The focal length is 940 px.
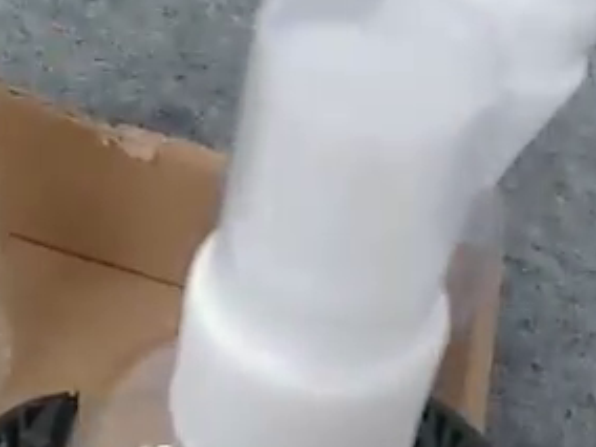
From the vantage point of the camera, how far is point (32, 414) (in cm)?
12.1

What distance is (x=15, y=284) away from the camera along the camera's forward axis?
0.284 meters

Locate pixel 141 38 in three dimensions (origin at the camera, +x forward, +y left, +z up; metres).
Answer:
(0.344, 0.057, 0.067)

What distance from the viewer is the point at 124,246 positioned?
28.5cm

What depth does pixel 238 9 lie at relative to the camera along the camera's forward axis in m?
0.360

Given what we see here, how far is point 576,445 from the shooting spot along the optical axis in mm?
272

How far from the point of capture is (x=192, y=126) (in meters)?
0.328

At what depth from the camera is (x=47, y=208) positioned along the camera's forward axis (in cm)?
28.1

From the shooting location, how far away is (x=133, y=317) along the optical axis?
0.285 m

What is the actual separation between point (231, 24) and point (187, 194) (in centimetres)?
11.3

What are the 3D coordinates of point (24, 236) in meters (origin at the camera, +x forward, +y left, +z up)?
(0.291, 0.085, -0.004)

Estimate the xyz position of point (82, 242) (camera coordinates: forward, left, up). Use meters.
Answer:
(0.287, 0.066, -0.006)

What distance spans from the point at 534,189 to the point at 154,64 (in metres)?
0.140

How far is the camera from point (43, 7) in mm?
344
